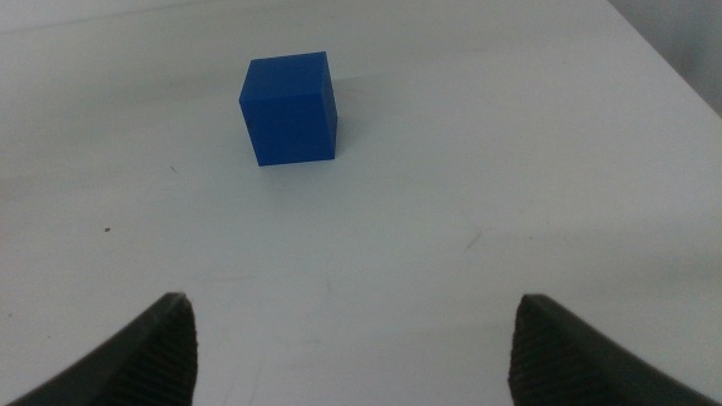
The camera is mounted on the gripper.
To grasp the blue cube at (288, 109), the jaws have to slide left.
To be level with the blue cube at (288, 109), the gripper must still advance 23.1 cm.
